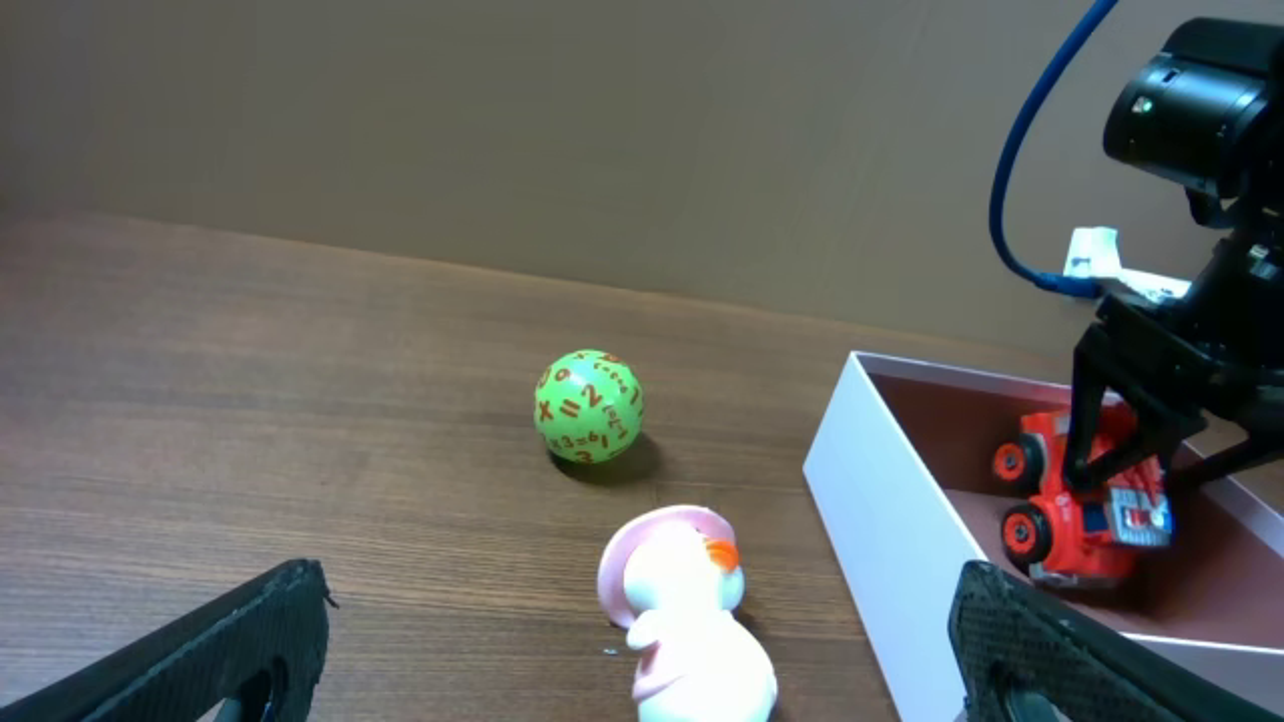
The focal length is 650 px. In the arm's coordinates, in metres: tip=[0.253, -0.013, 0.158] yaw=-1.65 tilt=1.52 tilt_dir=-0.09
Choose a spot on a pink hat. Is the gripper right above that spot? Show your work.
Pink hat: at (689, 514)
Where the gripper would land: below the image
Offset right in the image ≈ 0.046 m
Offset up in the image ≈ 0.159 m
Image right, in the arm's axes = (cos(yaw), sin(yaw)) = (cos(-1.65), sin(-1.65)) = (-0.079, -0.997)
Image up, in the arm's axes = (-sin(yaw), cos(yaw)) = (0.997, -0.079)
Move = offset right × image right + offset up × image up = 0.046 × (-0.079, -0.997) + 0.159 × (0.997, -0.079) = (0.155, -0.058) m
Goal = tip + move = (0.253, -0.013) + (0.155, -0.058) = (0.408, -0.071) m
Length of the move = √(0.155² + (-0.058)²) = 0.165 m
Lined up (within 0.02 m)? 0.165 ≥ 0.02, so no
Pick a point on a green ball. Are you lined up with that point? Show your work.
Green ball: at (590, 402)
Where the gripper would land: below the image
Offset right in the image ≈ -0.005 m
Offset up in the image ≈ 0.230 m
Image right, in the arm's axes = (cos(yaw), sin(yaw)) = (cos(-1.65), sin(-1.65)) = (-0.079, -0.997)
Image up, in the arm's axes = (-sin(yaw), cos(yaw)) = (0.997, -0.079)
Move = offset right × image right + offset up × image up = -0.005 × (-0.079, -0.997) + 0.230 × (0.997, -0.079) = (0.230, -0.013) m
Goal = tip + move = (0.253, -0.013) + (0.230, -0.013) = (0.483, -0.026) m
Length of the move = √(0.230² + (-0.013)²) = 0.230 m
Lined up (within 0.02 m)? 0.230 ≥ 0.02, so no
